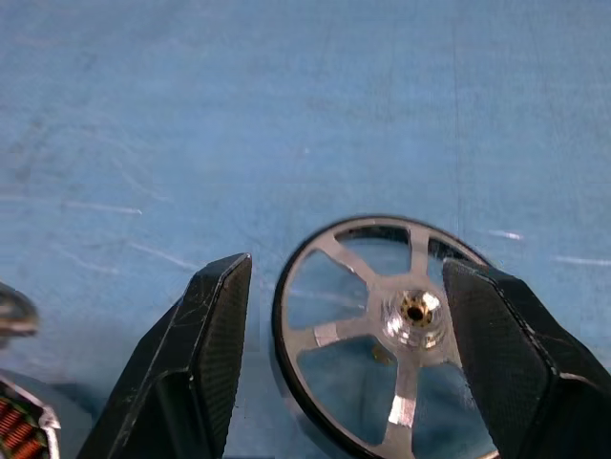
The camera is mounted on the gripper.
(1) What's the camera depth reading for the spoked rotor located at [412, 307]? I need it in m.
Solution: about 0.137 m
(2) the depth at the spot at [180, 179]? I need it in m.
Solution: about 0.195 m
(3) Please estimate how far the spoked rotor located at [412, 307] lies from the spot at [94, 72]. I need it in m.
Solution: about 0.256 m
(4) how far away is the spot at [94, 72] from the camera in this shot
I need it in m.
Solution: about 0.256 m
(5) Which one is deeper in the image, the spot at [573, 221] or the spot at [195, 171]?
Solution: the spot at [195, 171]
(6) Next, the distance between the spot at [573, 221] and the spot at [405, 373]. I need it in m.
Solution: about 0.096 m
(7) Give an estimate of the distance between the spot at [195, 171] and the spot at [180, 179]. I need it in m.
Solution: about 0.008 m
